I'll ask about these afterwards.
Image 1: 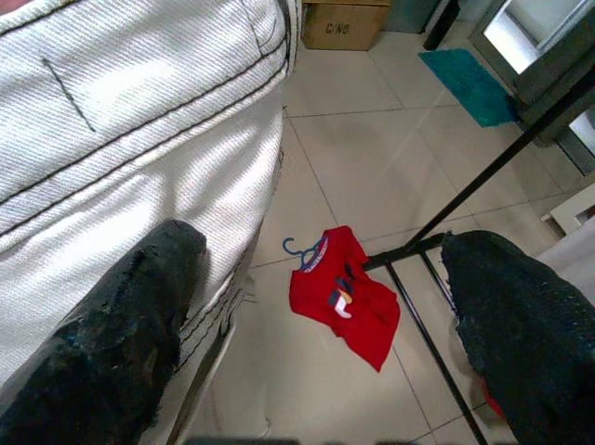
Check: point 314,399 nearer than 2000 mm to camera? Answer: Yep.
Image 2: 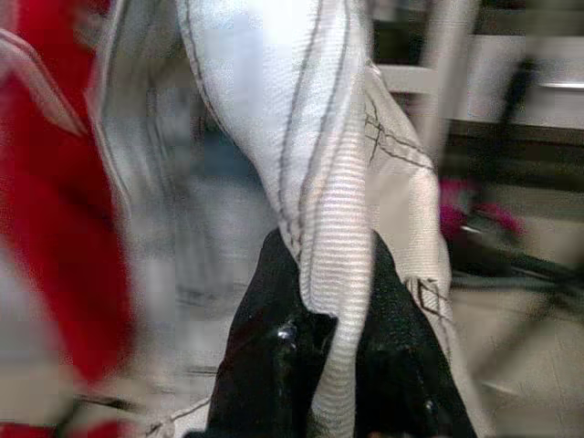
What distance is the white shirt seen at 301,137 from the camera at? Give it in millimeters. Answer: The depth is 61 mm.
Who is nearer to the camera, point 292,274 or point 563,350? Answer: Point 292,274 sits closer.
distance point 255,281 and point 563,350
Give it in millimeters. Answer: The distance is about 1033 mm.
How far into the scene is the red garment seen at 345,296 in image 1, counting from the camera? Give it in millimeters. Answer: Its depth is about 971 mm.
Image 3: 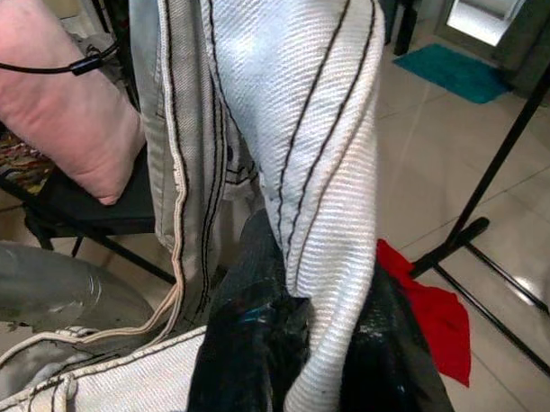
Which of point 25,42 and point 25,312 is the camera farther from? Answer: Point 25,42 is the farther one.
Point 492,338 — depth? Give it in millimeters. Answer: Approximately 860 mm.
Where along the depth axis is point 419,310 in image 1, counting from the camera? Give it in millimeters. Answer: Roughly 1018 mm.
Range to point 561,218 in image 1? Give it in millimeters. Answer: It's roughly 1237 mm from the lens.
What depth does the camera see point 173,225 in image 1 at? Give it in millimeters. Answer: I'd estimate 97 mm.
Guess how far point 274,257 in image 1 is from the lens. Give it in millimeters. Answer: 1000 mm or so.
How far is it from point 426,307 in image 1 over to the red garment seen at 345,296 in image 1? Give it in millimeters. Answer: Around 243 mm.
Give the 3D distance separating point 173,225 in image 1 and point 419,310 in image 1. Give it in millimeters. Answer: It comes to 1019 mm.
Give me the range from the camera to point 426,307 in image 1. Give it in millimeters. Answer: The depth is 1030 mm.
